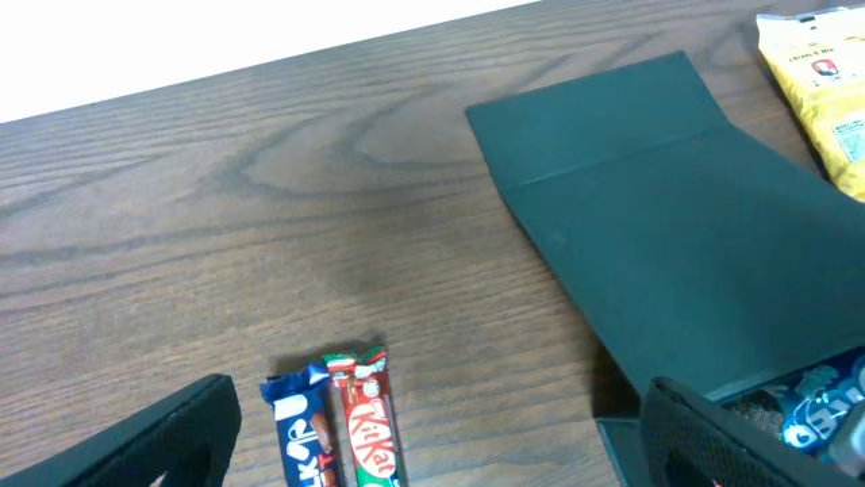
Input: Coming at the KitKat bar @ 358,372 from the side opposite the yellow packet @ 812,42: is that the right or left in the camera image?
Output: left
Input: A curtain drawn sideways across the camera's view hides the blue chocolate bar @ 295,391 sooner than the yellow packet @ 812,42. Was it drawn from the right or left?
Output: left
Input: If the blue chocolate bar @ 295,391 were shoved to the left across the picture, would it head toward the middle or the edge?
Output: the edge
